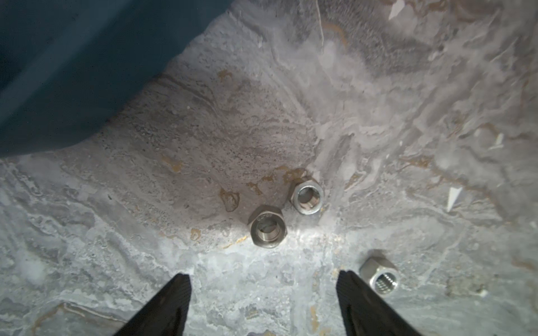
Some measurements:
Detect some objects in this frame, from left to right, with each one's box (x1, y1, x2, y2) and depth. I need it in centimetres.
metal hex nut: [249, 205, 287, 248], 13.0 cm
metal hex nut: [290, 176, 324, 215], 12.8 cm
metal hex nut: [360, 257, 400, 296], 14.4 cm

